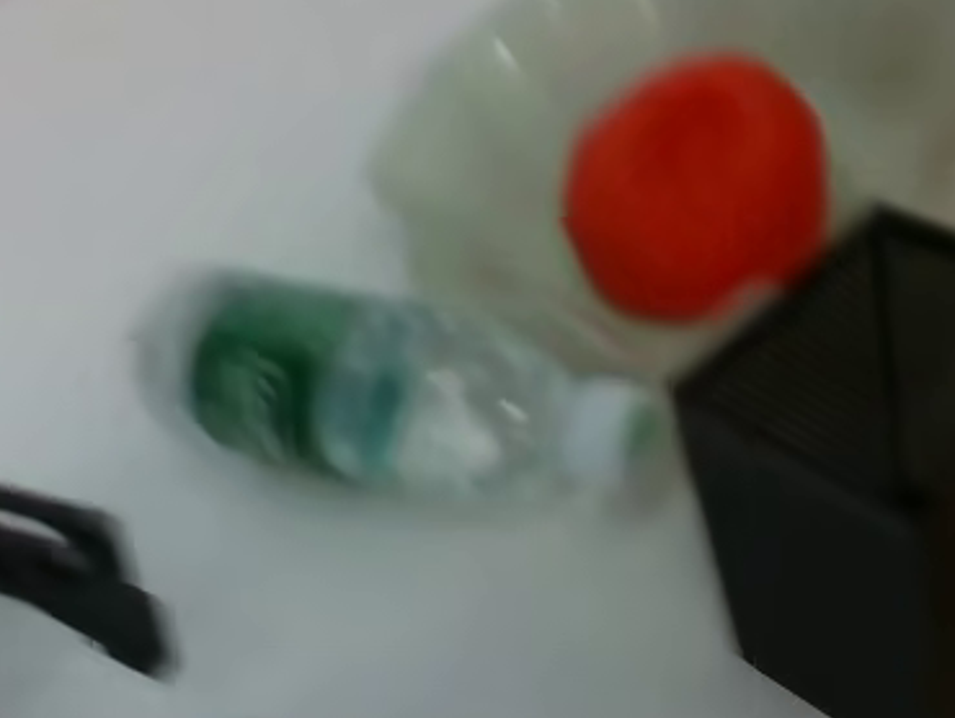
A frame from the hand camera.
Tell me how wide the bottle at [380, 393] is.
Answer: That'd be about 6.0 cm.
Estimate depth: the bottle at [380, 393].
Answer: Approximately 47.2 cm.
